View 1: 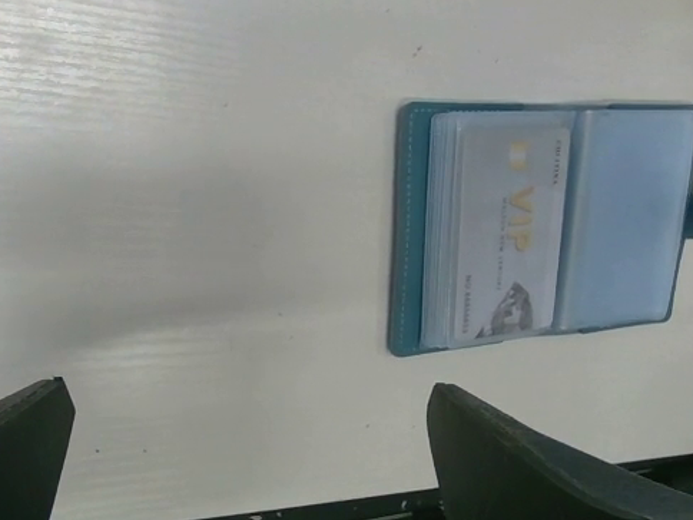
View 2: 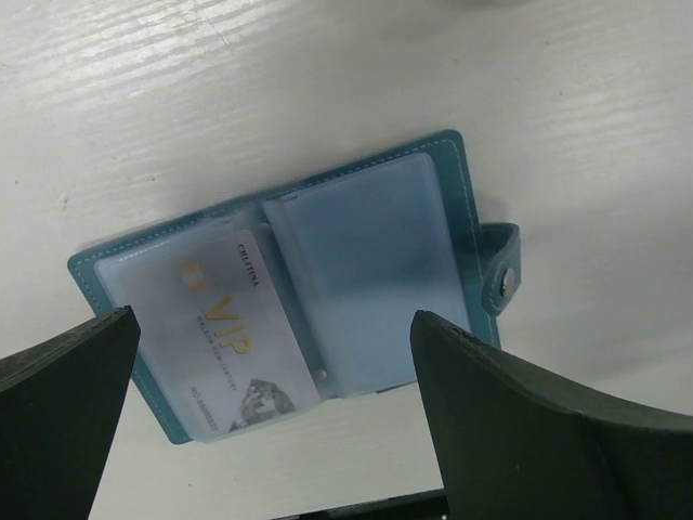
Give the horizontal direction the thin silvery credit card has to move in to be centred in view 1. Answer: Left
